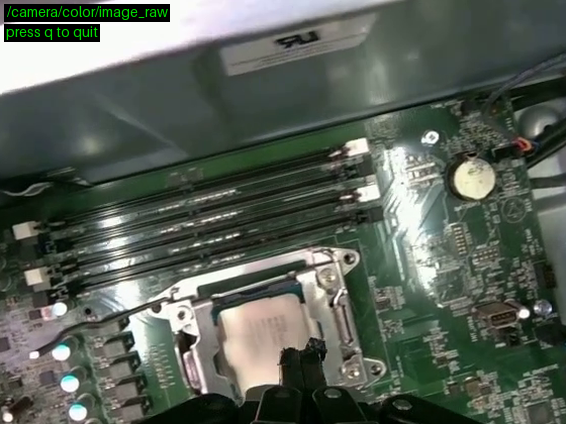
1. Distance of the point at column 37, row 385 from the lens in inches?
7.4 in
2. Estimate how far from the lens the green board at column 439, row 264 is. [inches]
7.7 in
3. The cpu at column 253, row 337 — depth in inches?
7.2 in
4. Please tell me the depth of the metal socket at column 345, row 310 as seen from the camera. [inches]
7.4 in
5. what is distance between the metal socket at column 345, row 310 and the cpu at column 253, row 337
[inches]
1.8 in
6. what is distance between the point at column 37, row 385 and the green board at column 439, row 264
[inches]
8.0 in
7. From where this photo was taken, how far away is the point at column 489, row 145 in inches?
7.7 in
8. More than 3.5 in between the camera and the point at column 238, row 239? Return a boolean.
True
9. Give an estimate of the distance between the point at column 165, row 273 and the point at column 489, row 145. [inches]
6.7 in
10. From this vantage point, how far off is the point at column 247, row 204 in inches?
7.4 in
